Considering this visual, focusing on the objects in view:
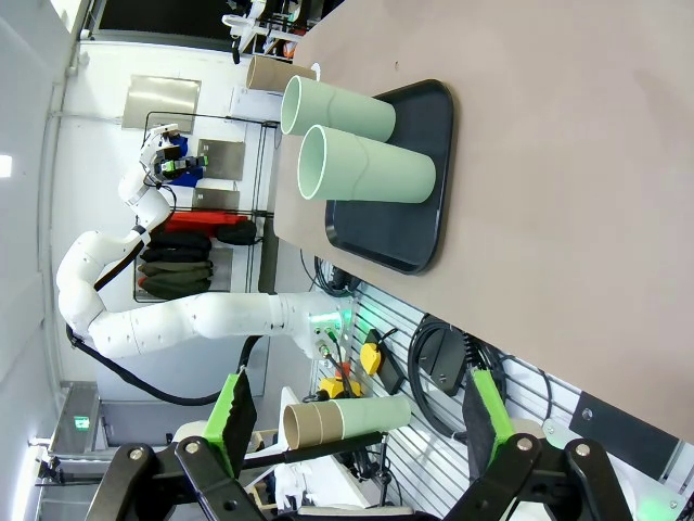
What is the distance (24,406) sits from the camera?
2.810 metres

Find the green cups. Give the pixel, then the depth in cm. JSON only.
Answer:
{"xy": [369, 167], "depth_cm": 43.5}

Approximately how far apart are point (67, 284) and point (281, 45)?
3298 mm

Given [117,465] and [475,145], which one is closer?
[117,465]

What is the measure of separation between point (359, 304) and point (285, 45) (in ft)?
10.514

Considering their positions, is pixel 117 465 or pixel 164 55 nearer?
pixel 117 465

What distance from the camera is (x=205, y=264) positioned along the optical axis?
3.981m

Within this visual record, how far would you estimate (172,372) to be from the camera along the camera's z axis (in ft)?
13.969

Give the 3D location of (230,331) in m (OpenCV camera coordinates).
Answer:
(-0.280, 0.148, 0.889)

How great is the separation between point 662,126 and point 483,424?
0.284 meters

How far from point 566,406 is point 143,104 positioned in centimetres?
441.1

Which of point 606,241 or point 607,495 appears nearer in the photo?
point 607,495

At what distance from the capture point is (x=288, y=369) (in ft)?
12.925

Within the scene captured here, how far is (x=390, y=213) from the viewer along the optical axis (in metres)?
0.579

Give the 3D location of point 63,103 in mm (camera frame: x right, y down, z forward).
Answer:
(-3035, -1751, 3111)

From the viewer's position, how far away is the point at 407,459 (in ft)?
2.511

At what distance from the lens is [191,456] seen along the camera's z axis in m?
0.089

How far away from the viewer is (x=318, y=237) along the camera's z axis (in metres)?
0.831
